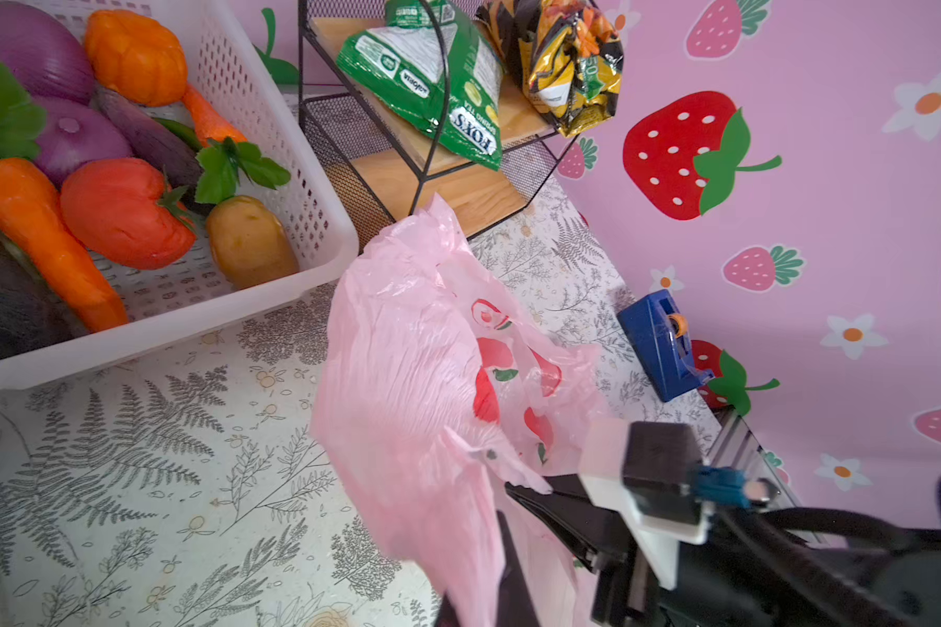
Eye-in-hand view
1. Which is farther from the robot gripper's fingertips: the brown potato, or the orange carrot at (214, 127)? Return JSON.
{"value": "orange carrot"}
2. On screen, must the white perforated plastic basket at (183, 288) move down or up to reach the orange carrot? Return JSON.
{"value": "up"}
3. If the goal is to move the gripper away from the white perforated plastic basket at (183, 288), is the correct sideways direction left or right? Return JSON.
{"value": "right"}
